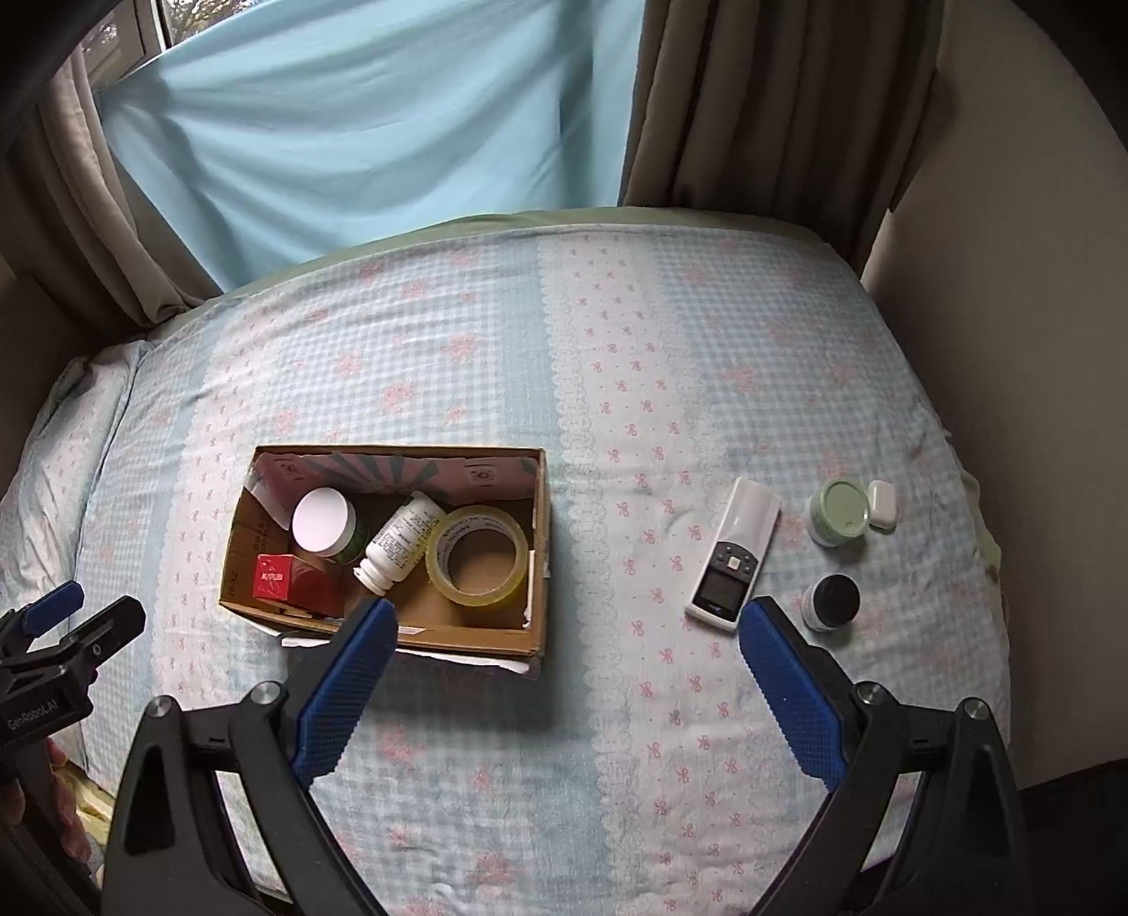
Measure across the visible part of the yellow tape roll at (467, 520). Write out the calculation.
Physical size ≈ 9.5 cm
Opposite edges: (477, 505), (477, 607)
Size in pixels = 607 - 505 = 102 px
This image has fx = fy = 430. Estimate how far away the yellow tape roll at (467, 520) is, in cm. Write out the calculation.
Depth = focal length · physical size / size in pixels = 430 · 9.5 / 102 = 40.0 cm
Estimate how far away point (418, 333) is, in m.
0.556
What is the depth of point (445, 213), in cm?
84.8
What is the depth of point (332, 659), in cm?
8.3
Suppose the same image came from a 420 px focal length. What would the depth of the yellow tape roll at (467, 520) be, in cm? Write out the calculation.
Depth = focal length · physical size / size in pixels = 420 · 9.5 / 102 = 39.1 cm
